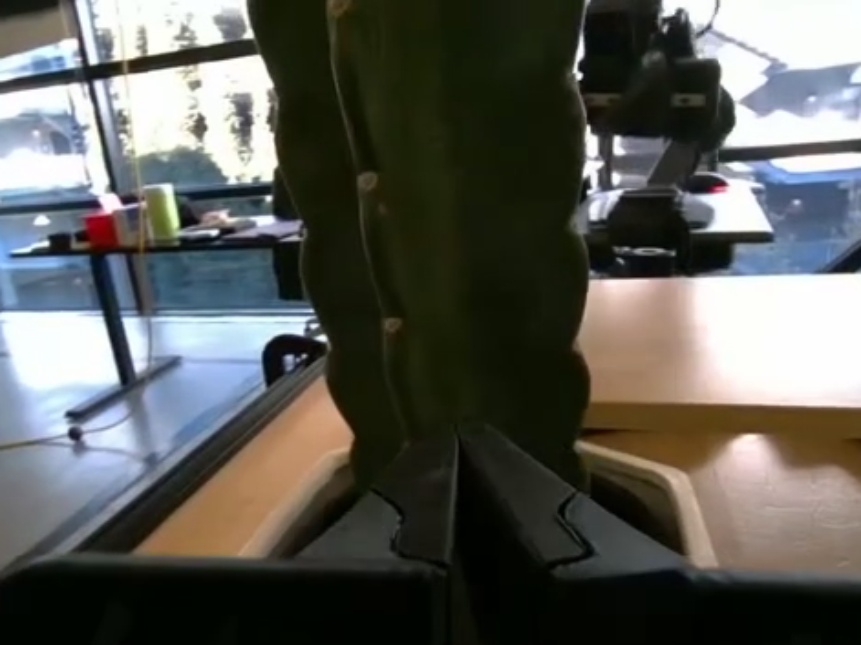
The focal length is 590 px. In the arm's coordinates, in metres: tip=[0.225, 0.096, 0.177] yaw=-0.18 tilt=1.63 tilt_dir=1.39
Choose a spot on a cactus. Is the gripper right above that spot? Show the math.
Cactus: pixel (435, 218)
Going straight down, the gripper lands: below the picture
Offset right in the picture ≈ 0.002 m
Offset up in the picture ≈ 0.018 m
Picture right, in the arm's axes = (cos(yaw), sin(yaw)) = (cos(-0.18), sin(-0.18)) = (0.984, -0.179)
Picture up, in the arm's axes = (-sin(yaw), cos(yaw)) = (0.179, 0.984)
Move = offset right × picture right + offset up × picture up = 0.002 × (0.984, -0.179) + 0.018 × (0.179, 0.984) = (0.005, 0.017) m
Goal = tip + move = (0.225, 0.096) + (0.005, 0.017) = (0.230, 0.113) m
Distance to move = √(0.005² + 0.017²) = 0.018 m
Lined up (within 0.02 m)? 0.018 < 0.02, so yes
